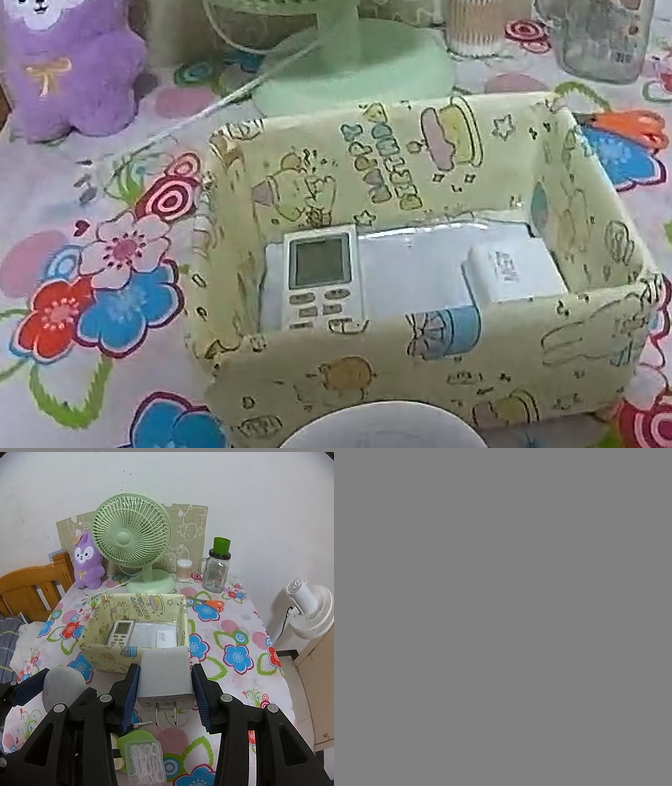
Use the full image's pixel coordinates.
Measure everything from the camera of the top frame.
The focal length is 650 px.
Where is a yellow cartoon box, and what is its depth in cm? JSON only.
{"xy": [430, 378], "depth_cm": 26.6}
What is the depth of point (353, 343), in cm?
24.3
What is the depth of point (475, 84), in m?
0.531
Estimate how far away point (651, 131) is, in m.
0.481
